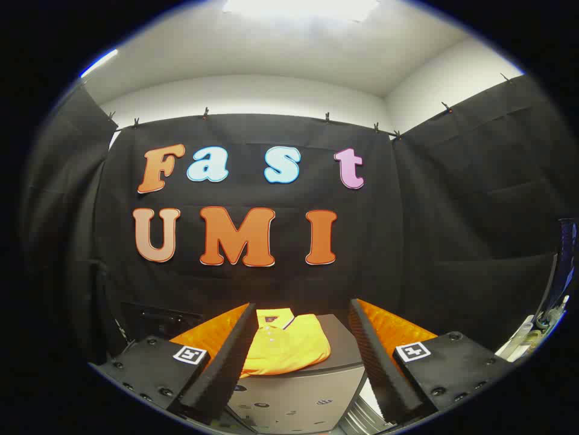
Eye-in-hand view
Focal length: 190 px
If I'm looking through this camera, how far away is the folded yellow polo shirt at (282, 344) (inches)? 14.5 inches, roughly.
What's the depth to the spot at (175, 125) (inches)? The spot at (175, 125) sits about 41.6 inches away.
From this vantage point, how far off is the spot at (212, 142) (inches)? Approximately 42.4 inches.
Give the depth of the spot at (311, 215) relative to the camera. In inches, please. About 42.4 inches.
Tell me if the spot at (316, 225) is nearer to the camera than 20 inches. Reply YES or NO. NO
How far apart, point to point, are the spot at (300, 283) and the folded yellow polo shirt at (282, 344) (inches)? It's about 25.0 inches.
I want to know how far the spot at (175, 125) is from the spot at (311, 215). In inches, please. I get 47.6 inches.
